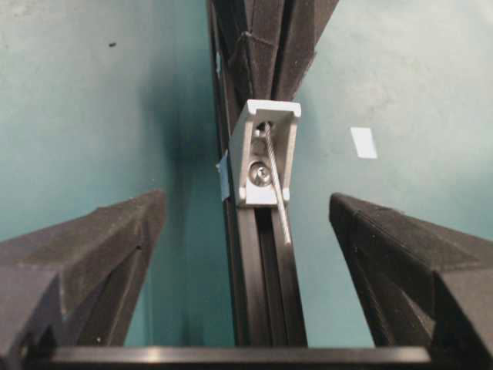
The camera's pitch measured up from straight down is 31 degrees.
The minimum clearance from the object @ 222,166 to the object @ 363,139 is 8 centimeters.
